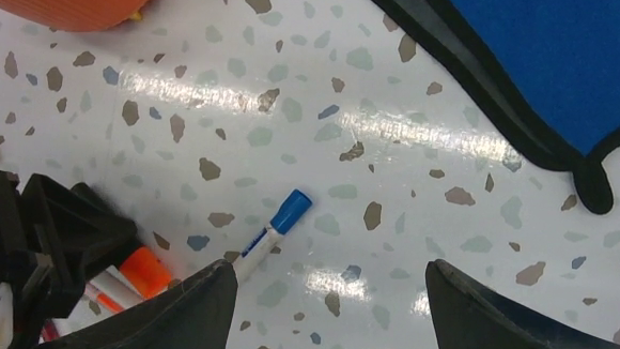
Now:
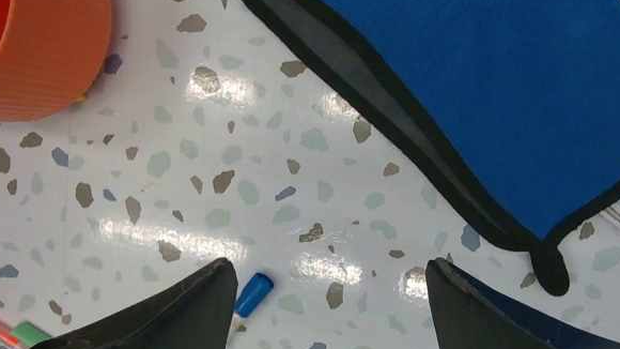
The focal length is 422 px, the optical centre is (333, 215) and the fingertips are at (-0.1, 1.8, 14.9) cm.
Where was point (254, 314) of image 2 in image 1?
[290, 234]
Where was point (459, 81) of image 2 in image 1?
out of view
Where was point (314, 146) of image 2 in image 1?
[360, 65]
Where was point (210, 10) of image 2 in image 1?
out of view
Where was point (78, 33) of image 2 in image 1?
out of view
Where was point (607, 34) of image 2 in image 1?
out of view
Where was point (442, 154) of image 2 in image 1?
[486, 71]
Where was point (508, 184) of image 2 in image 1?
[552, 100]
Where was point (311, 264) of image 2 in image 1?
[350, 184]
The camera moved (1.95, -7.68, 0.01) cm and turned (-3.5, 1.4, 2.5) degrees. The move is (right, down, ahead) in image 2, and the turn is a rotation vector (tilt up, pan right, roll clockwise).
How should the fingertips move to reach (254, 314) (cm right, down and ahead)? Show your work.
Match in image 1: (290, 234)
Lens distortion: small
With the camera's turn undone = (290, 234) rotated by (3.5, -1.4, -2.5) degrees = (280, 210)
Parallax in y = 210 - 314 = -104 px
Pixels from centre = 210 - 215 = -5 px
Depth = (focal length · move down - pixels from centre · move ahead) / parallax = (422 · (-7.68) - (-5) · 0.01) / (-104) = (-3240.96 - (-0.05)) / (-104) = -3240.91 / (-104) = 31.2 cm
Right of the camera = (x - centre x) · depth / focal length = (254 - 333) · 31.2 / 422 = -5.8 cm
Down from the camera = (y - centre y) · depth / focal length = (314 - 215) · 31.2 / 422 = 7.3 cm
Offset = (right, down, depth) - fingertips = (-5.8, 7.3, 31.2) - (-0.1, 1.8, 14.9) = (-5.7, 5.5, 16.3) cm
Would closing now pinch that exact spot? no
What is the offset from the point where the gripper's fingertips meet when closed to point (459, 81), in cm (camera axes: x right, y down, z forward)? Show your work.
Match in image 1: out of view, so can't triangulate
Estimated depth ≈ 26.2 cm
Right of the camera = (x - centre x) · depth / focal length = (459 - 333) · 26.2 / 422 = 7.8 cm
Down from the camera = (y - centre y) · depth / focal length = (81 - 215) · 26.2 / 422 = -8.3 cm
Offset = (right, down, depth) - fingertips = (7.8, -8.3, 26.2) - (-0.1, 1.8, 14.9) = (7.9, -10.1, 11.3) cm
Would closing now pinch that exact spot? no
